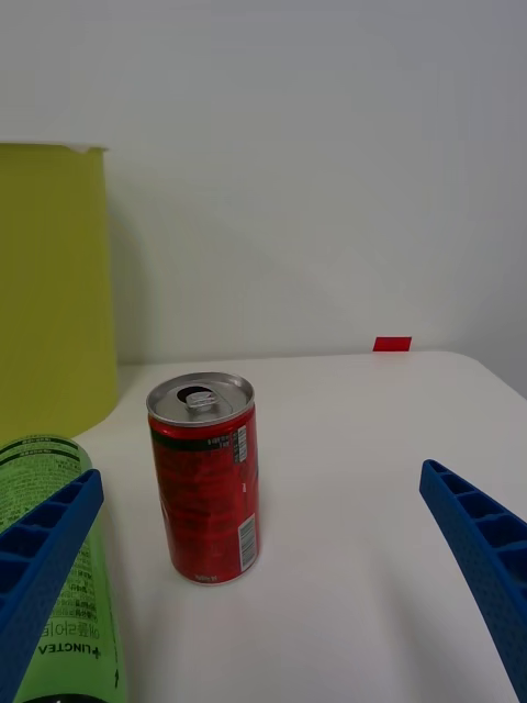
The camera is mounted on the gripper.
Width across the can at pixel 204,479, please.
Approx. 5cm

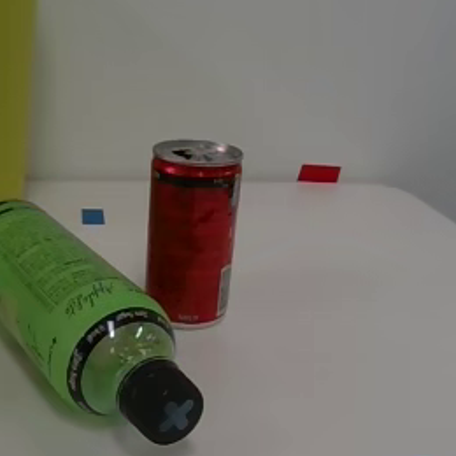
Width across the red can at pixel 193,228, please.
Approx. 5cm

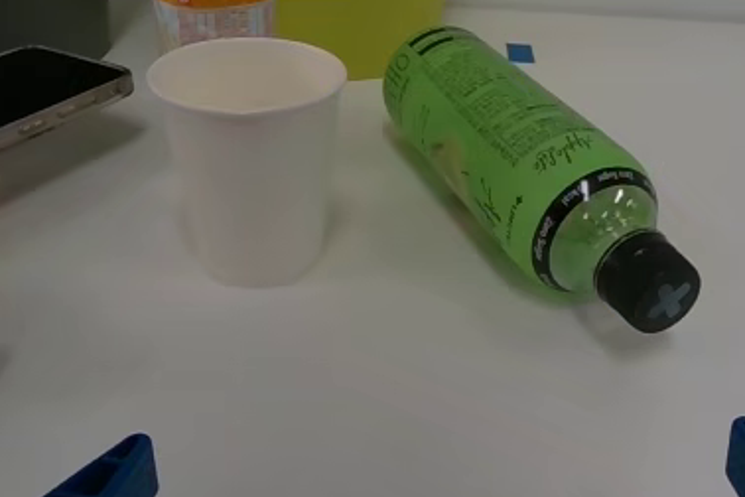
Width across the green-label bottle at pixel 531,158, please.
Approx. 6cm

